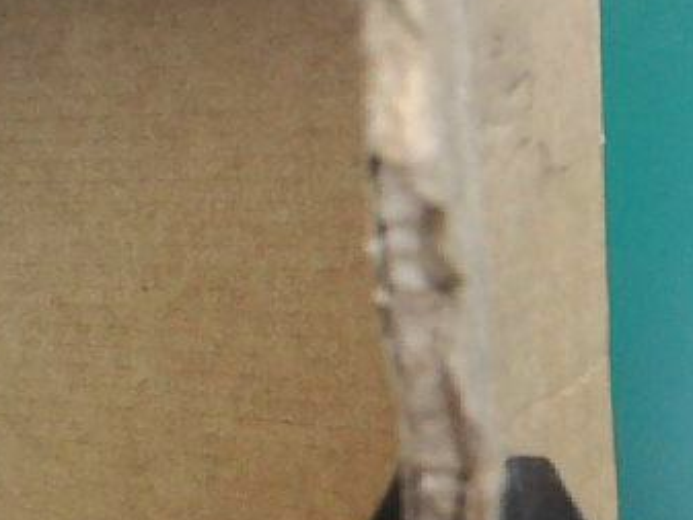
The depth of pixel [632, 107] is 55.0 centimeters.
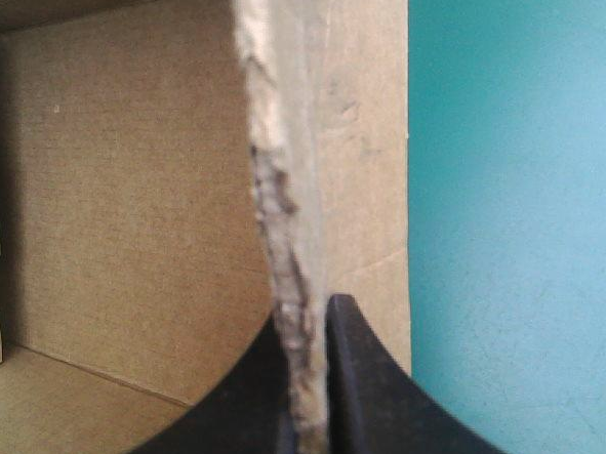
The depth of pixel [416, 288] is 38.6 centimeters.
